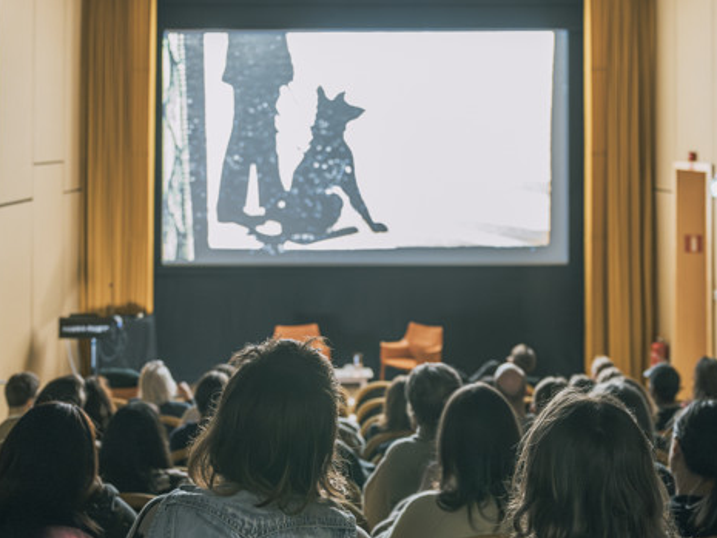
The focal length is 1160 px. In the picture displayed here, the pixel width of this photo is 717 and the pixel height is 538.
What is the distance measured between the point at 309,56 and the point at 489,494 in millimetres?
11107

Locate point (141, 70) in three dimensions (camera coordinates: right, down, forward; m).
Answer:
(-2.53, -2.31, 13.60)

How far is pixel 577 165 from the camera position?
1383 cm

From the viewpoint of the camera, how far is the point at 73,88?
13244 millimetres

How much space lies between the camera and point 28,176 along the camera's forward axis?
11.3 meters

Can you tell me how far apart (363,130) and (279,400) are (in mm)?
11807

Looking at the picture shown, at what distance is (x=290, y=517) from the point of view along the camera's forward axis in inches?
78.6

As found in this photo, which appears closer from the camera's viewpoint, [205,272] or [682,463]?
[682,463]

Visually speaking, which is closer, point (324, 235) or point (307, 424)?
point (307, 424)

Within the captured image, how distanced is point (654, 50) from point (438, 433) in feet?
37.3

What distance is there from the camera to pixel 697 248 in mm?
12513

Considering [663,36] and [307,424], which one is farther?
[663,36]

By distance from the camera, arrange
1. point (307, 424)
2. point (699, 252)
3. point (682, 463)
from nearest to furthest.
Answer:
point (307, 424), point (682, 463), point (699, 252)

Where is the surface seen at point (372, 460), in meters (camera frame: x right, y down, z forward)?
(0.07, 0.90, 5.45)

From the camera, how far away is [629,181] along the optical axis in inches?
536

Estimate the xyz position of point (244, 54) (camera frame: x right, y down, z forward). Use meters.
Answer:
(-1.33, -2.49, 13.62)

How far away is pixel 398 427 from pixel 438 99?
8631 mm

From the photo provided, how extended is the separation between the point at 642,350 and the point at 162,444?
1064 centimetres

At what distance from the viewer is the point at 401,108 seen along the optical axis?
540 inches

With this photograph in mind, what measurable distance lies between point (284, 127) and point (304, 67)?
2.45 feet

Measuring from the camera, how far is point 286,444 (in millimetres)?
2033

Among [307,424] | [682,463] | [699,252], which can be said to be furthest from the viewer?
[699,252]

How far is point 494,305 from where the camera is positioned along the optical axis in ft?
45.5
